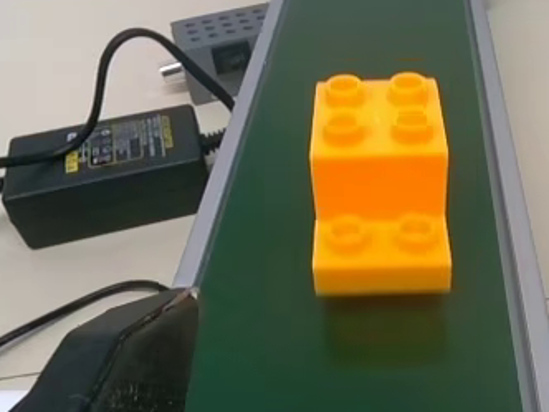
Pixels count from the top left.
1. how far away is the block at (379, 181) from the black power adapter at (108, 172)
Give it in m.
Around 0.188 m.
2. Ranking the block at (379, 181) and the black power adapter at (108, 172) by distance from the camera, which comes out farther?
That would be the black power adapter.
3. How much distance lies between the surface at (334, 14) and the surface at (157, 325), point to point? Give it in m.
Roughly 0.238 m.
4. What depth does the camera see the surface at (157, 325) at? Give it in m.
Close to 0.085 m.
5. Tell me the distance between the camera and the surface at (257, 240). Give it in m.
I'd estimate 0.186 m.
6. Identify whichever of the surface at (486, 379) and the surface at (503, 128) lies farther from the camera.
The surface at (503, 128) is the farther one.
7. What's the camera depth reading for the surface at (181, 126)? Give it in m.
Its depth is about 0.329 m.
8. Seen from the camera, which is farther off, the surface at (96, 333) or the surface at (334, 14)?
My answer is the surface at (334, 14).
